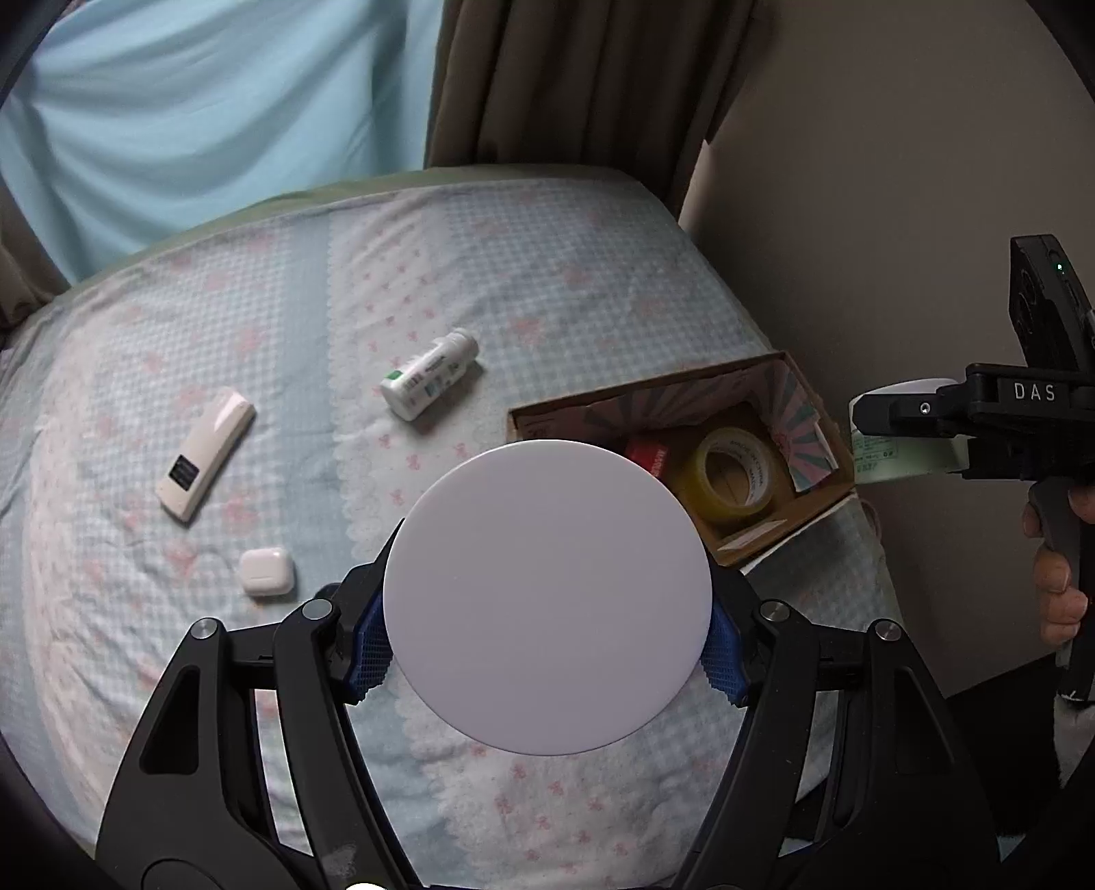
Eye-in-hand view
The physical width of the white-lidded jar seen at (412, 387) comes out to 1.7 inches.
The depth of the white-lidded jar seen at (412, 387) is 15.3 inches.
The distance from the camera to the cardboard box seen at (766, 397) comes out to 17.7 inches.
